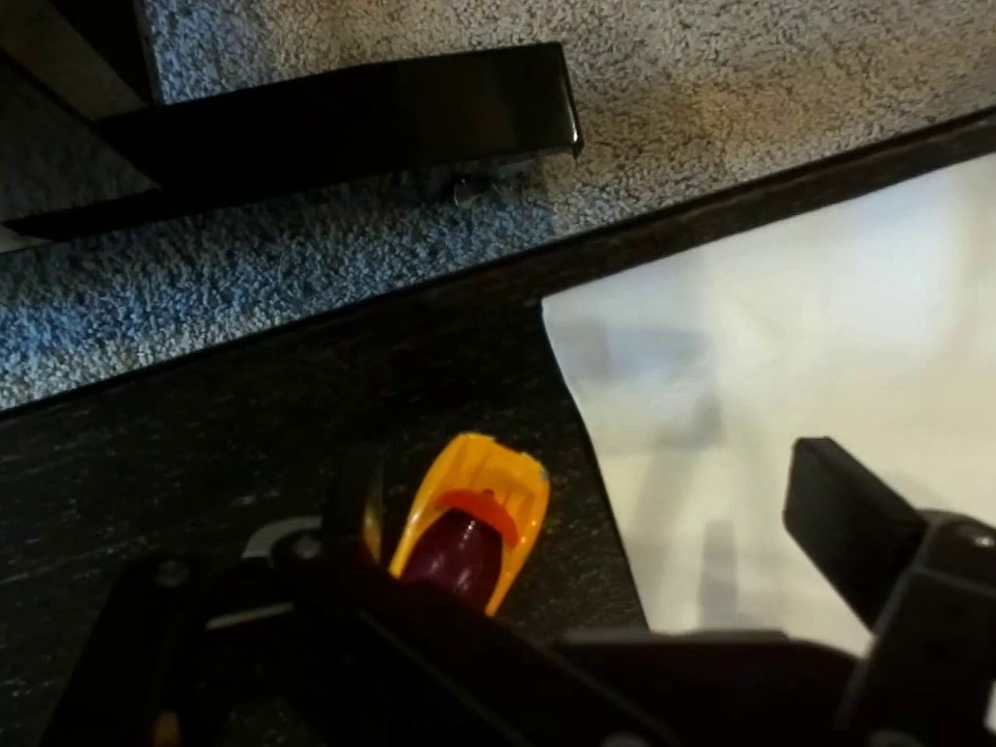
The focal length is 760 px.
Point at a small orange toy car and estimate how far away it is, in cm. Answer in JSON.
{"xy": [482, 496], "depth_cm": 17.6}
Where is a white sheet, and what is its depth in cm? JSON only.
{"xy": [883, 325], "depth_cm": 20.0}
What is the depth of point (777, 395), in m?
0.20
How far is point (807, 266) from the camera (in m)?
0.20
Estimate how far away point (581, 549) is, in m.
0.20
